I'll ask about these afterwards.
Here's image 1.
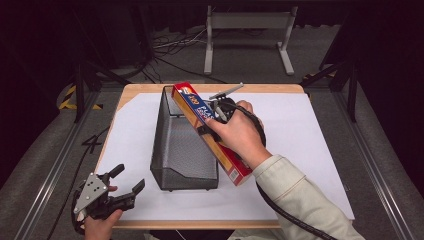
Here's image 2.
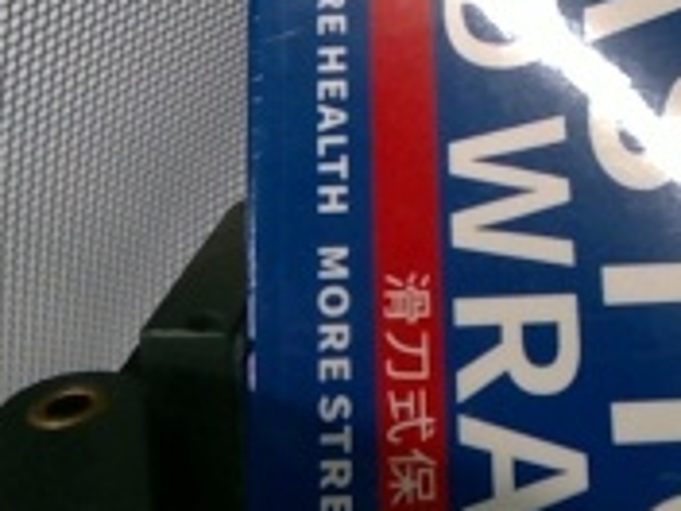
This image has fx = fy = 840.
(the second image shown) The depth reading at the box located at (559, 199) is 71mm.
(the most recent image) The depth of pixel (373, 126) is 74mm.
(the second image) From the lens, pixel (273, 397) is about 73mm away.
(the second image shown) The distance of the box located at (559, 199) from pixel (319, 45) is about 25mm.
